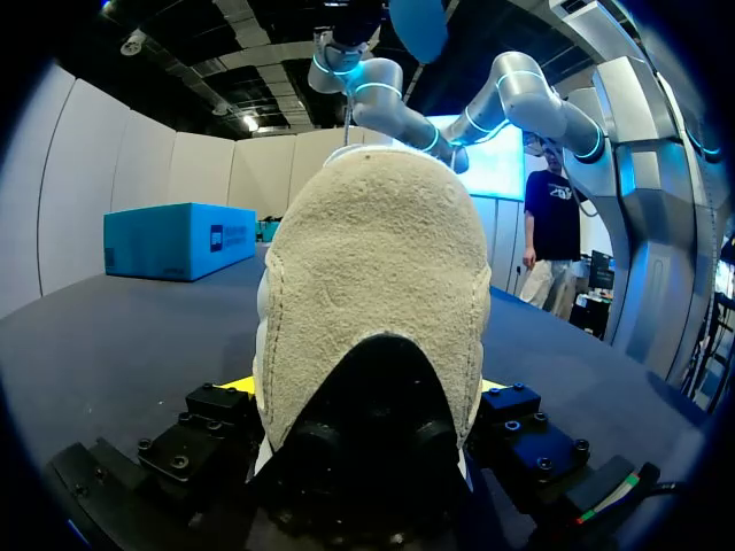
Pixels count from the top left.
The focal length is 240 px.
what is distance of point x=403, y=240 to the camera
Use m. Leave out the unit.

0.06

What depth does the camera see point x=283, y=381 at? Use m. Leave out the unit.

0.05

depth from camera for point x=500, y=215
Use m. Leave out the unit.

2.08

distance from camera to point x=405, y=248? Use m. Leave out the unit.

0.06

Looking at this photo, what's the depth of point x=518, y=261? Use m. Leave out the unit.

2.12

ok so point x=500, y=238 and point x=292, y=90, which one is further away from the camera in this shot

point x=292, y=90

